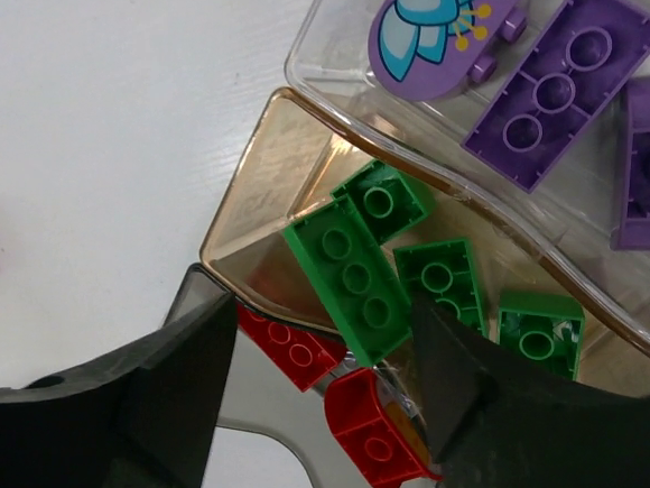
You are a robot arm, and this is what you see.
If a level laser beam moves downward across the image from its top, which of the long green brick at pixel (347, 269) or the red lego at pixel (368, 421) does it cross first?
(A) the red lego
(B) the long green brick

(B) the long green brick

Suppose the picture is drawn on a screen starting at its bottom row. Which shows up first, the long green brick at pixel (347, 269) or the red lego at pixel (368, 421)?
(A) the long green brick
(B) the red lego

(B) the red lego

